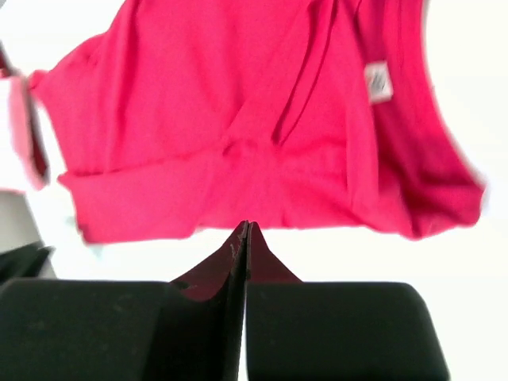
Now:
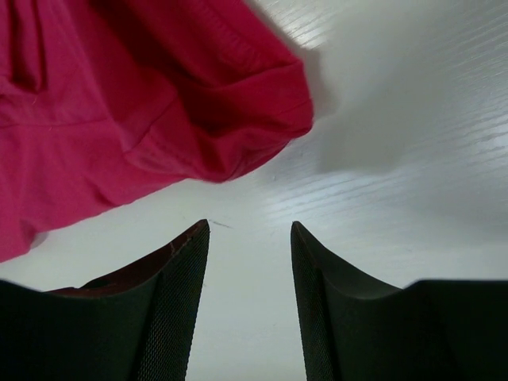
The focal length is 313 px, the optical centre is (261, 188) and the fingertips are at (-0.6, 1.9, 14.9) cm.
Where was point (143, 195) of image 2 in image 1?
[317, 227]
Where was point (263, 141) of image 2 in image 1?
[445, 223]
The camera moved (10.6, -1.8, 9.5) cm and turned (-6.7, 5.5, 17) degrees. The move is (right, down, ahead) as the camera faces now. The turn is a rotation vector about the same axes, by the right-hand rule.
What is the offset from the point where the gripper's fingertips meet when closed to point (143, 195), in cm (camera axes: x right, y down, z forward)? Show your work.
Match in image 1: (317, 227)
Lens distortion: small
Corrected for the turn = (317, 227) rotated by (6.7, -5.5, -17) degrees = (290, 177)
Disparity in x = 290 − 143 = 147 px
Pixels from centre = 290 − 261 = 29 px
Depth = (focal length × move right − pixels from centre × move ahead) / disparity = (313 × 10.6 − 29 × 9.5) / 147 = (3317.8 − 275.5) / 147 = 3042.3 / 147 = 20.7 cm
Right of the camera = (x − centre x) × depth / focal length = (143 − 261) × 20.7 / 313 = -7.8 cm
Down from the camera = (y − centre y) × depth / focal length = (195 − 188) × 20.7 / 313 = 0.5 cm
From the fingertips = (right, down, depth) − fingertips = (-7.8, 0.5, 20.7) − (-0.6, 1.9, 14.9) = (-7.2, -1.4, 5.8) cm
Would closing now pinch that exact spot? no
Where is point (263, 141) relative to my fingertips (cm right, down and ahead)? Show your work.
Match in image 1: (445, 223)
Lens distortion: small
Corrected for the turn = (445, 223) rotated by (6.7, -5.5, -17) degrees = (404, 138)
Disparity in x = 404 − 263 = 141 px
Pixels from centre = 404 − 261 = 143 px
Depth = (focal length × move right − pixels from centre × move ahead) / disparity = (313 × 10.6 − 143 × 9.5) / 141 = (3317.8 − 1358.5) / 141 = 1959.3 / 141 = 13.9 cm
Right of the camera = (x − centre x) × depth / focal length = (263 − 261) × 13.9 / 313 = 0.1 cm
Down from the camera = (y − centre y) × depth / focal length = (141 − 188) × 13.9 / 313 = -2.1 cm
From the fingertips = (right, down, depth) − fingertips = (0.1, -2.1, 13.9) − (-0.6, 1.9, 14.9) = (0.7, -4.0, -1.0) cm
Would closing now pinch that exact spot? no
